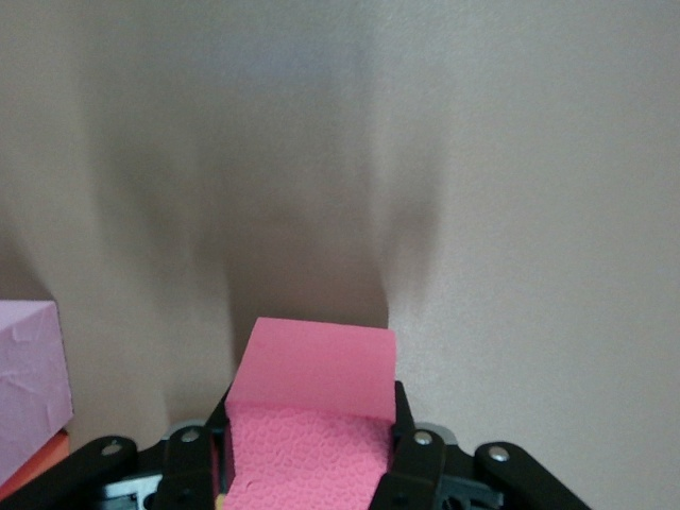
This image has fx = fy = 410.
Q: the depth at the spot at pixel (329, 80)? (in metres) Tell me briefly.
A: I'd say 0.160 m.
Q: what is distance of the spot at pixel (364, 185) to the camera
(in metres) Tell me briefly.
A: Roughly 0.170 m from the viewpoint.
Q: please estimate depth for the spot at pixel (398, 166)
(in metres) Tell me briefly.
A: About 0.168 m from the camera.
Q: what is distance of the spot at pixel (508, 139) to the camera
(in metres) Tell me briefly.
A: The camera is 0.165 m from the spot at pixel (508, 139).
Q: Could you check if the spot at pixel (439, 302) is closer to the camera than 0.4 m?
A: Yes
